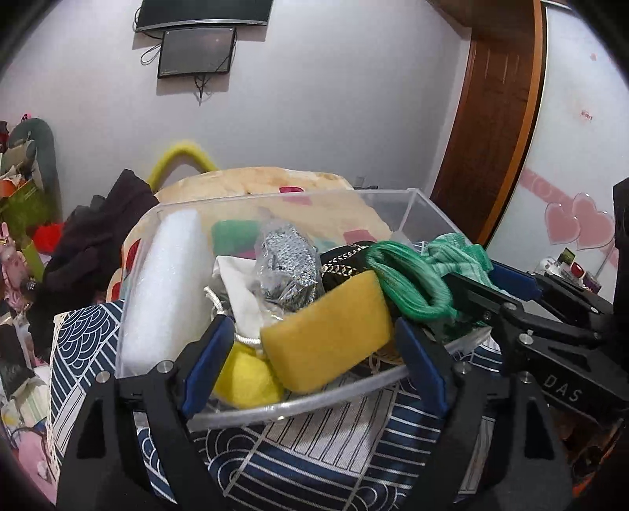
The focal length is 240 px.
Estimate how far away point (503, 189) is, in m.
0.947
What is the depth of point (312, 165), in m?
1.585
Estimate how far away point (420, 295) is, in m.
0.115
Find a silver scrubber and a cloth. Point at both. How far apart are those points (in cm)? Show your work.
Silver scrubber: at (287, 260), depth ≈ 14.9 cm
Cloth: at (413, 275), depth ≈ 12.1 cm
Difference in the image plane ≈ 7.0 cm
Depth difference = 14.9 − 12.1 = 2.8 cm
Distance = √(difference in the image plane² + depth difference²) = √(7.0² + 2.8²) = 7.5 cm
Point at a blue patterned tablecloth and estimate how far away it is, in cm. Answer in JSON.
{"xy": [315, 452], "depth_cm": 11.9}
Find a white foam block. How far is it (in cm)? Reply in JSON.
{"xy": [165, 283], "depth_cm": 10.6}
